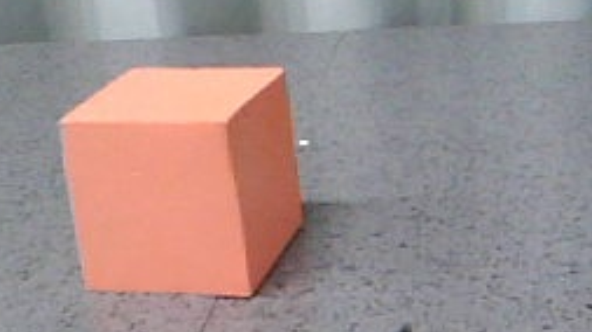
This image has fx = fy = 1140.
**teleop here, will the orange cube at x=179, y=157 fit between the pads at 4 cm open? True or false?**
false

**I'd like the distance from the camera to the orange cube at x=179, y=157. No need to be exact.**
approximately 15 in

